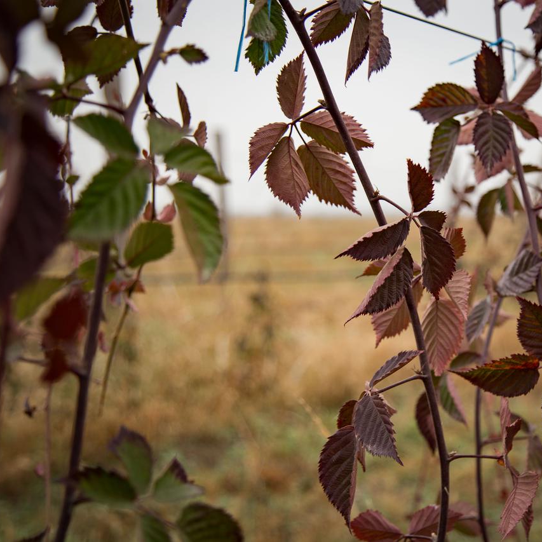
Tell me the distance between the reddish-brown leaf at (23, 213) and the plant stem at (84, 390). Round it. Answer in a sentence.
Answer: The 3D distance between the reddish-brown leaf at (23, 213) and the plant stem at (84, 390) comes to 16 centimeters.
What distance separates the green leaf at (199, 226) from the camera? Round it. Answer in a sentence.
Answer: The distance from the camera to the green leaf at (199, 226) is 46 centimeters.
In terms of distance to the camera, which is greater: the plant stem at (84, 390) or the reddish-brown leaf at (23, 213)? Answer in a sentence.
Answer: For the plant stem at (84, 390) versus the reddish-brown leaf at (23, 213), the deeper object is the plant stem.
